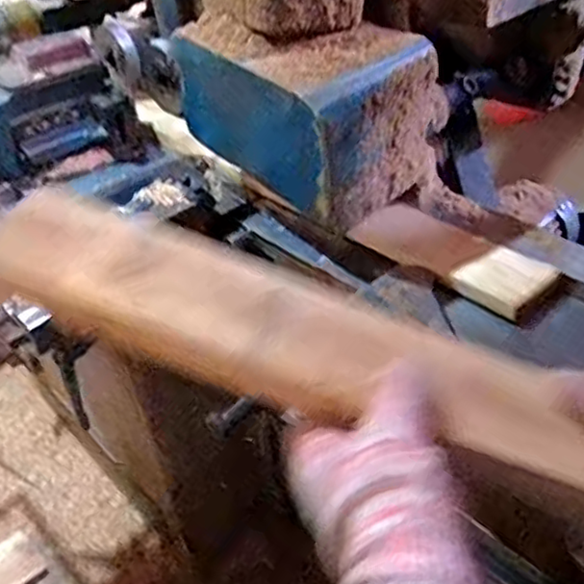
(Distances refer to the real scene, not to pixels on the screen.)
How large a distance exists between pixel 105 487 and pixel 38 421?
324mm

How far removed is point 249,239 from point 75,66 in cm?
41.0

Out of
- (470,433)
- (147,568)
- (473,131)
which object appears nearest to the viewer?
(470,433)

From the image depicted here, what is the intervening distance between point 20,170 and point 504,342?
747 mm

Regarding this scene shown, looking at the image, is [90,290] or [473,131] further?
[473,131]

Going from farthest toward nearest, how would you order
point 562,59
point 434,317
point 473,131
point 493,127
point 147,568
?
point 493,127
point 147,568
point 473,131
point 562,59
point 434,317

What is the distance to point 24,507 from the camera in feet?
5.190

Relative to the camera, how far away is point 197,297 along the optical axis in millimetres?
404

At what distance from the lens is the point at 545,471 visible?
1.258 feet

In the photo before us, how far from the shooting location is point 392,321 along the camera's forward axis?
1.436 feet

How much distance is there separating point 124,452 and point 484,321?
954 mm

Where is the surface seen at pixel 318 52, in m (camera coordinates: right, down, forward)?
(0.029, -0.262, 0.717)

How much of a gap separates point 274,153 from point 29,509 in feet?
3.938

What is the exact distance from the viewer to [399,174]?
77.5 centimetres

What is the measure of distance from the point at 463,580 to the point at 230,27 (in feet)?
2.170

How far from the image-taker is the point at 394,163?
0.762 meters

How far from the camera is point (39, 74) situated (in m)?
1.007

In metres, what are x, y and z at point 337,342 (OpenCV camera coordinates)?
(0.028, 0.031, 0.411)

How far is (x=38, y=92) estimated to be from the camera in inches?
38.17

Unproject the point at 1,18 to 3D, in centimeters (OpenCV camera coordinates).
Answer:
(-62.4, -58.8, 142.9)

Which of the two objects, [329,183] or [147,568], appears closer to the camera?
[329,183]

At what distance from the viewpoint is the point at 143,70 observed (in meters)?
1.177
